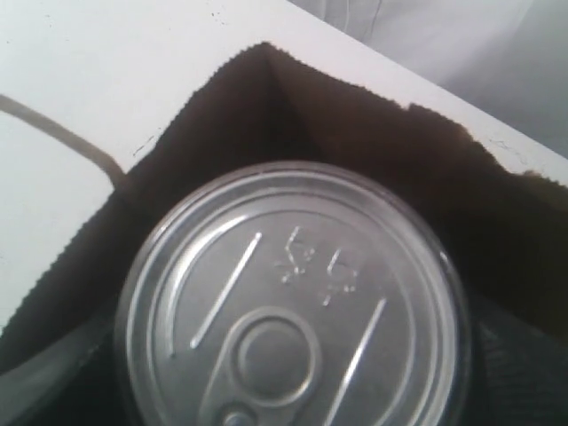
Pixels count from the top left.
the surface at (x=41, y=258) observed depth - 0.386 meters.
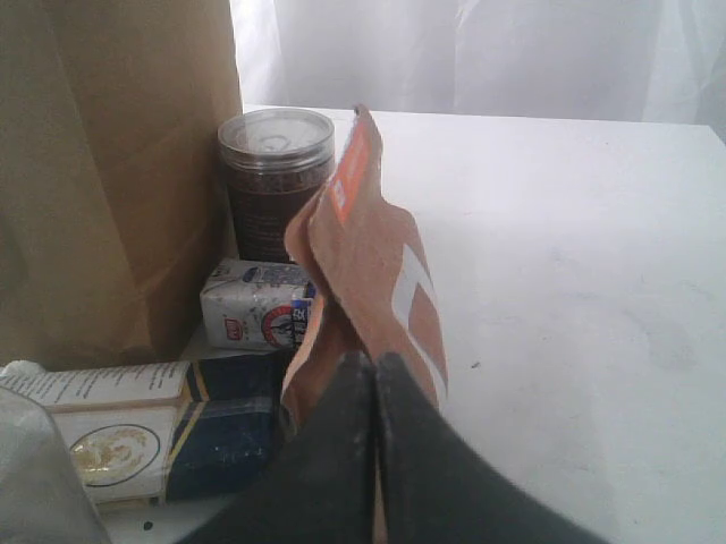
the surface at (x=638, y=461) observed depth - 0.303 meters.
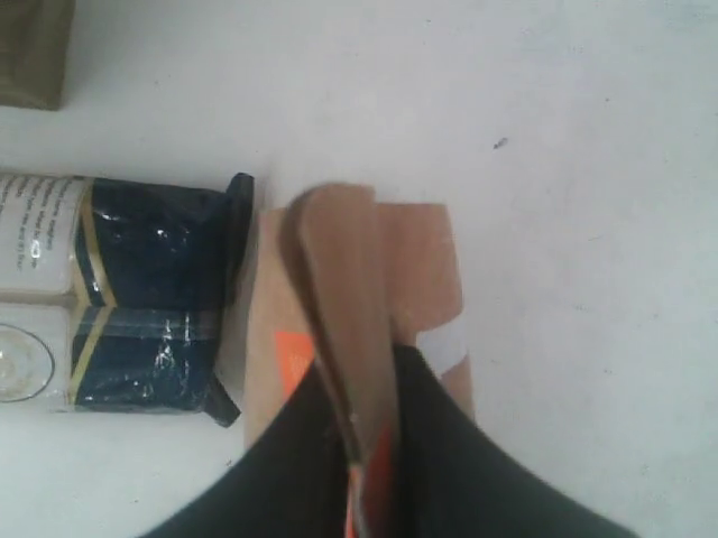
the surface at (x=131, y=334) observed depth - 0.202 meters.
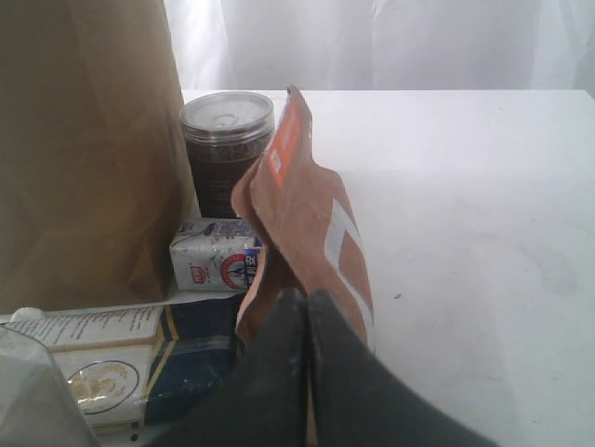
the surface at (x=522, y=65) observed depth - 0.740 meters.
